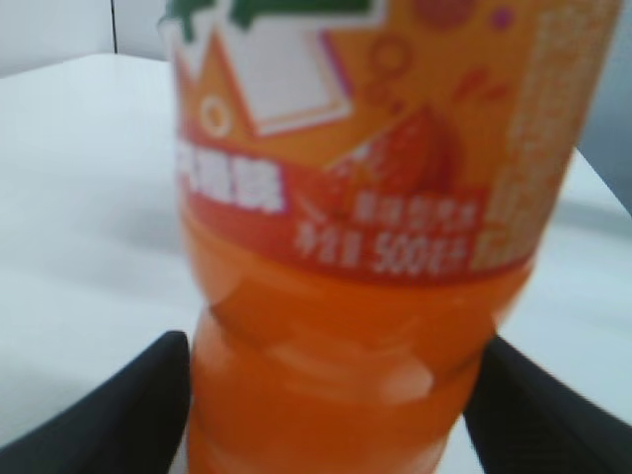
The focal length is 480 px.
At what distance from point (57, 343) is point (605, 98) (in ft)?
1.762

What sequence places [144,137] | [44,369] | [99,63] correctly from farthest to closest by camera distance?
1. [99,63]
2. [144,137]
3. [44,369]

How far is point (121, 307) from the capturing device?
0.665 feet

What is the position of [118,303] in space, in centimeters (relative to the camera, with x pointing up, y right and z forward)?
(-3.4, -8.4, 20.5)

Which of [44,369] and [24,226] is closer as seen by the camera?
[44,369]

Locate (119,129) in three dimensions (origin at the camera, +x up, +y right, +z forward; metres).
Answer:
(0.072, -0.152, 0.373)

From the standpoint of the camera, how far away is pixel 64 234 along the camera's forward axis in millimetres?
242

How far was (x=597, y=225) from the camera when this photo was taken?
0.340 metres

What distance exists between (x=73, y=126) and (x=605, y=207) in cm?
40.5

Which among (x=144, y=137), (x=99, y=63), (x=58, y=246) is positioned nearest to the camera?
(x=58, y=246)

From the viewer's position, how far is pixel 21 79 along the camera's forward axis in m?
0.432

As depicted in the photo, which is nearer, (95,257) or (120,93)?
(95,257)

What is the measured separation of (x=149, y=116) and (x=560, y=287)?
333 mm

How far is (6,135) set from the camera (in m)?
0.330

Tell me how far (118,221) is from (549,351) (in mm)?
220

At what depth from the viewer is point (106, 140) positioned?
0.350m

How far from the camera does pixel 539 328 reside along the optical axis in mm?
224

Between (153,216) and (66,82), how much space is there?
25.6 centimetres

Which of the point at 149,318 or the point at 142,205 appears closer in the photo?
the point at 149,318

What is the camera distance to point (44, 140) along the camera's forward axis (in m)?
0.333

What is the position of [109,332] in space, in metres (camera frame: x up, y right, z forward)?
(-0.042, -0.082, 0.190)

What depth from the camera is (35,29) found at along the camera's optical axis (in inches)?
19.20

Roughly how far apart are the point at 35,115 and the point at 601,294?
39.9 cm
